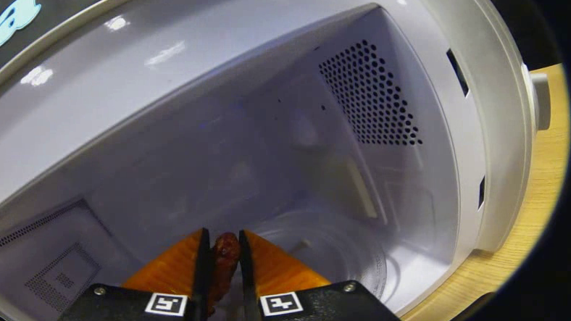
depth margin the food at <224, 260> over the surface at <285, 285>: 2.6 cm
the surface at <174, 262> depth (from camera): 9.3 cm
the surface at <285, 285> to the food at <224, 260> straight line: 4.1 cm
further back: the surface at <53, 24> or the surface at <301, 279>: the surface at <53, 24>
distance the surface at <301, 279> to the surface at <170, 269>: 5.8 cm
